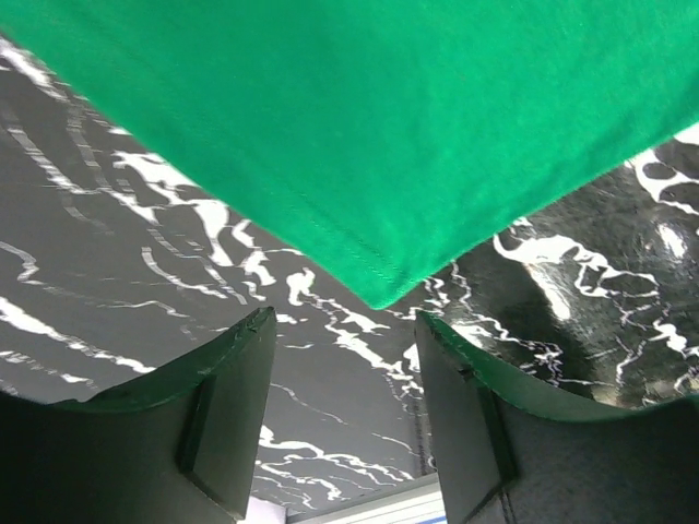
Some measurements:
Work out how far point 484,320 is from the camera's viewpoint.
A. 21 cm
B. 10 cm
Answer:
A
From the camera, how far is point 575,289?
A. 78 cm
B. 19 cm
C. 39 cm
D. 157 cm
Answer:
B
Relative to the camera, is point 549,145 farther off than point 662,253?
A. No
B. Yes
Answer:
A
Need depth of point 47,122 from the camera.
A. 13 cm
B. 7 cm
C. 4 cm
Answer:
A
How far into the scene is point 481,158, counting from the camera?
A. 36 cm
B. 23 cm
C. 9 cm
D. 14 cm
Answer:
D
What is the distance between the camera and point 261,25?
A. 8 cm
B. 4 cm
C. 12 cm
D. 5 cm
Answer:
C
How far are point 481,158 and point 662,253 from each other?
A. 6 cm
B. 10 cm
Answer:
B
